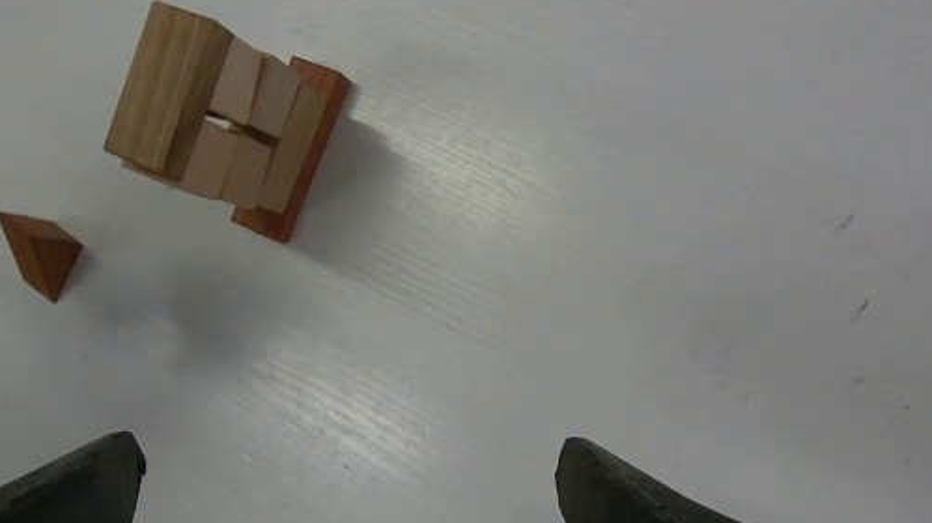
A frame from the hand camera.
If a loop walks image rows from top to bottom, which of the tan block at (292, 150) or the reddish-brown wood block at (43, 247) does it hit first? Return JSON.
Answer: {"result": "the tan block"}
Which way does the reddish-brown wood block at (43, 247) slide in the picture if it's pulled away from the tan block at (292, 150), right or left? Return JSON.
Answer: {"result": "left"}
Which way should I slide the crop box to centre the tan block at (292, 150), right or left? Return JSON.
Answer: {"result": "left"}
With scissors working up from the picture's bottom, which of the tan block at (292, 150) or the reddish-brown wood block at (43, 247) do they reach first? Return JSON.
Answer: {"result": "the reddish-brown wood block"}
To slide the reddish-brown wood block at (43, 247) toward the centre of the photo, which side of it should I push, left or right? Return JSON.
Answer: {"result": "left"}
